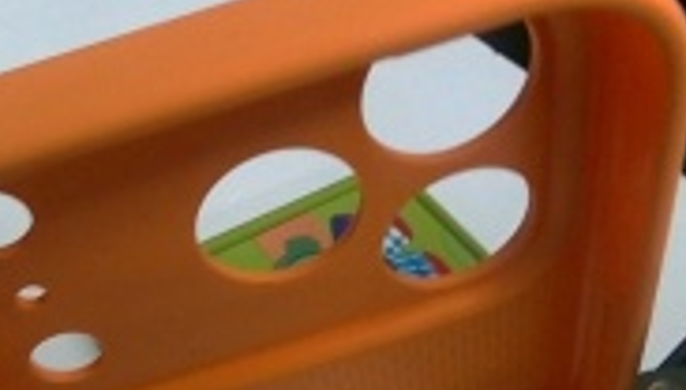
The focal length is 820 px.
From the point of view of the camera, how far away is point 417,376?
0.09m

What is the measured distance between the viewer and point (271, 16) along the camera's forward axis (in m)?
0.06

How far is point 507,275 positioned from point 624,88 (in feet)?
0.08

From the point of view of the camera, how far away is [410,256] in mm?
306

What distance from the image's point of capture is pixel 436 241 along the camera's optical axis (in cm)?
31.9

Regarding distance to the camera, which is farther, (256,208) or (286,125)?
(256,208)

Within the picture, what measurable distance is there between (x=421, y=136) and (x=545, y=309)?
286mm

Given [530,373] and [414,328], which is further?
[530,373]

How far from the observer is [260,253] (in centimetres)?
27.5

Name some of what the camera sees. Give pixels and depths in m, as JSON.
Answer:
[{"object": "orange case", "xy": [260, 354], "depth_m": 0.086}]

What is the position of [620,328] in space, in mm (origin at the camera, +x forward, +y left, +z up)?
(91, -29, -14)

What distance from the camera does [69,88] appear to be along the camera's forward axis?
0.190 feet

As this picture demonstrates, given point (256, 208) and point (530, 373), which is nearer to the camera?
point (530, 373)

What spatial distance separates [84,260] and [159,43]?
2.3 cm

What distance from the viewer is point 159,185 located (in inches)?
2.72

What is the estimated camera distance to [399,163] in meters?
0.08

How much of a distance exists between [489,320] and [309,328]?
0.02 m

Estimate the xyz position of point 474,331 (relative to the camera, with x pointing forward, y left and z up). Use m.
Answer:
(0.090, -0.014, -0.015)
